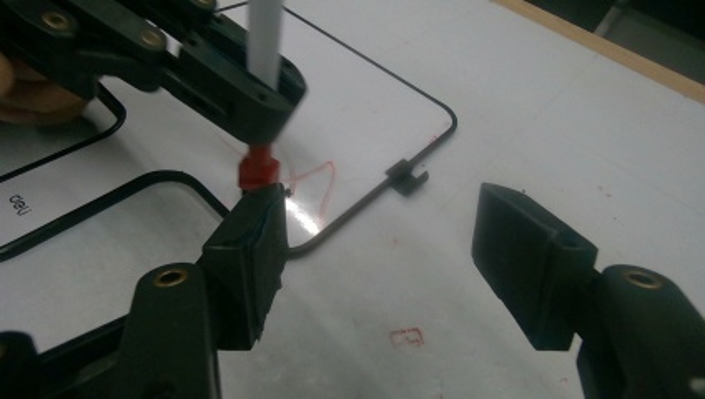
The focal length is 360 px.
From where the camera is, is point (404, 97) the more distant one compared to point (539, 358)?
yep
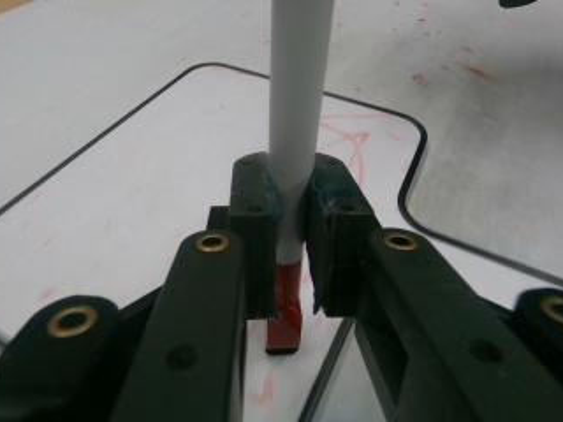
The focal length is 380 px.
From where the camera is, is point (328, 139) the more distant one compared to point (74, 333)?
yep
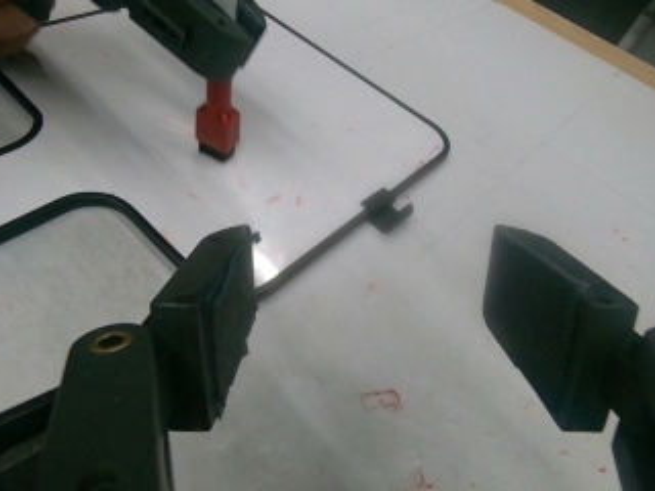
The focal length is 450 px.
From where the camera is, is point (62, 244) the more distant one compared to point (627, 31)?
nope
